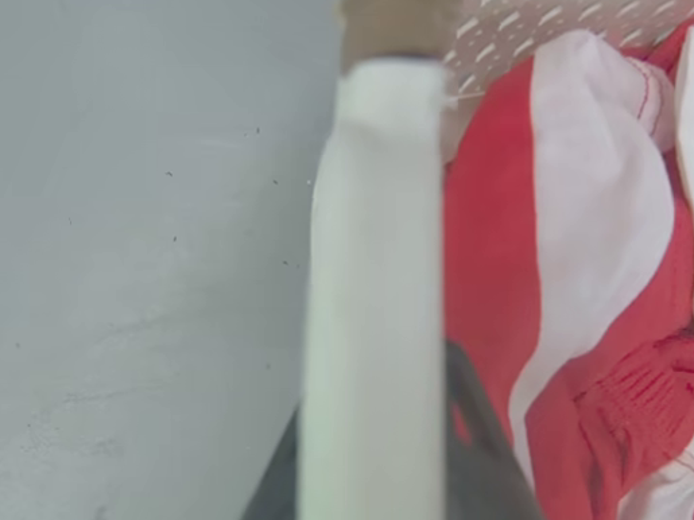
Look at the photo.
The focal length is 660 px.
more distant of point x=596, y=480 / point x=530, y=293	point x=596, y=480
depth at point x=619, y=314 (centimetres)	17
spatial distance point x=600, y=204 to point x=530, y=293 (centimetres)	3
point x=674, y=140 / point x=619, y=314 distance (centimetres)	6
point x=615, y=190 depth (from camera) (centimetres)	17
depth to point x=674, y=140 (centimetres)	19
depth of point x=581, y=253 (centimetres)	17
